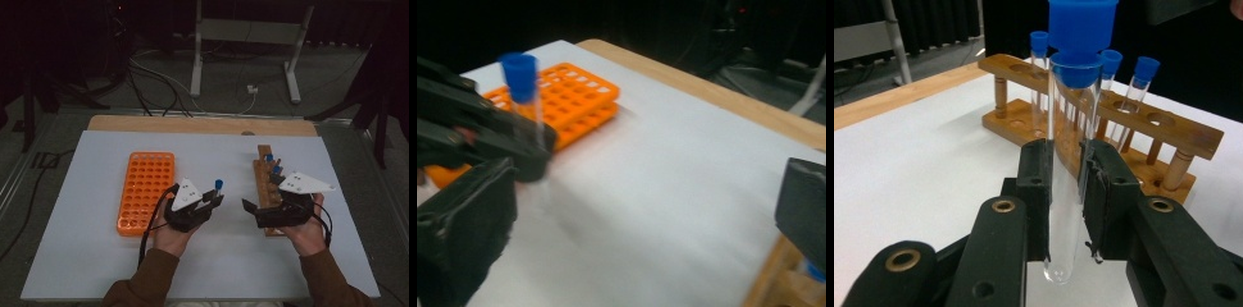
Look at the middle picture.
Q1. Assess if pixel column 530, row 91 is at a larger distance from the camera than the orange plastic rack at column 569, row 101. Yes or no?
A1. No

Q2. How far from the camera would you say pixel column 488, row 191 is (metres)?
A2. Around 0.070 m.

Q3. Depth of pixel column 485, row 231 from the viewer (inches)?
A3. Roughly 2.8 in from the viewpoint.

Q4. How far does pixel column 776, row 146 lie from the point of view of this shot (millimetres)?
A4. It's 362 mm away.

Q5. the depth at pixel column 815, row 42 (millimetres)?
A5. Maybe 1754 mm.

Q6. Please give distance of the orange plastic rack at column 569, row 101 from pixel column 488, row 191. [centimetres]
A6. The distance is about 29.1 cm.

